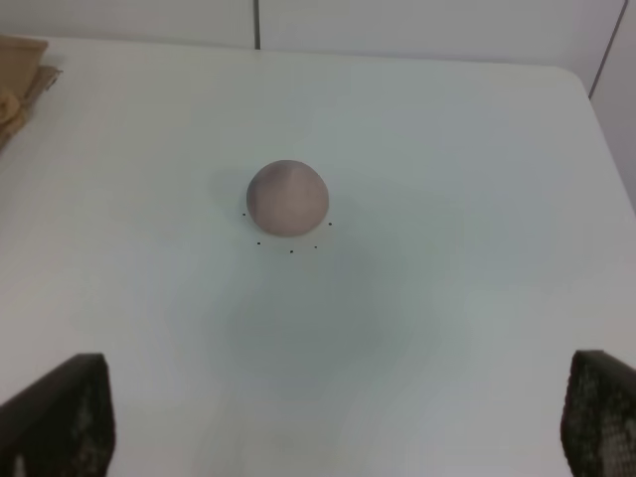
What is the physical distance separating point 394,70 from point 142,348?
1.367ft

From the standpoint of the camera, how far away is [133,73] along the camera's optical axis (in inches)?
26.06

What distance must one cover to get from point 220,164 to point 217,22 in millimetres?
213

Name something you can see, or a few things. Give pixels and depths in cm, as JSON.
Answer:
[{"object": "bag", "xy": [20, 79], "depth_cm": 57.8}]

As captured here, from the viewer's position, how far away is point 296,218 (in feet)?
1.59

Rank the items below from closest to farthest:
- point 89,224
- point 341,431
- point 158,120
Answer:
1. point 341,431
2. point 89,224
3. point 158,120

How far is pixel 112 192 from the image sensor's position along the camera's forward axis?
54.0 cm

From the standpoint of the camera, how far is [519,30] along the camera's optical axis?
2.247 ft

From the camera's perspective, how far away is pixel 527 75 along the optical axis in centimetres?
67.7

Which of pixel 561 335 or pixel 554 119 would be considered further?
pixel 554 119

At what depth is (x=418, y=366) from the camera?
1.415 feet

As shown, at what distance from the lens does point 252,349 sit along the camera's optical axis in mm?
437

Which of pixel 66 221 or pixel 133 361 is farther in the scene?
pixel 66 221

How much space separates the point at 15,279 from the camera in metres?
0.47

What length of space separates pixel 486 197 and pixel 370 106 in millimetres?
164

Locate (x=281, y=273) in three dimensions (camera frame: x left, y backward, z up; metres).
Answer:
(0.031, -0.483, -0.027)

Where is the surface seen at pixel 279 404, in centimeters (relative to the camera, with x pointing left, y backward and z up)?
(2.7, -40.9, -11.1)

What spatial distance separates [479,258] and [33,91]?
44.8 centimetres
